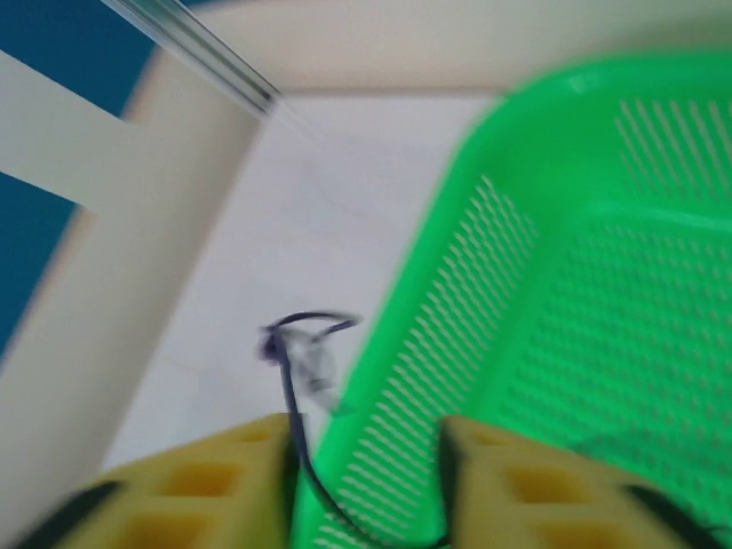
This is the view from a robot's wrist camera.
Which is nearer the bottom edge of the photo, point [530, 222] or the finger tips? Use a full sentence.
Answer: The finger tips are nearer the bottom of the photo than point [530, 222].
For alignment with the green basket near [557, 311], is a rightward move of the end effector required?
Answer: yes
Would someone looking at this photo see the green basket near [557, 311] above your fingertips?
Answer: Yes.
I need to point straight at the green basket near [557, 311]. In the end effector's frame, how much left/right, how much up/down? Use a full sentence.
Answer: The in-plane displacement from the gripper axis to the green basket near [557, 311] amounts to 0.119 metres right and 0.075 metres down.
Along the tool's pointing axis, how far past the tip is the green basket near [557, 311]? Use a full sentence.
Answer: The gripper's remaining advance to be level with the green basket near [557, 311] is 0.173 metres.
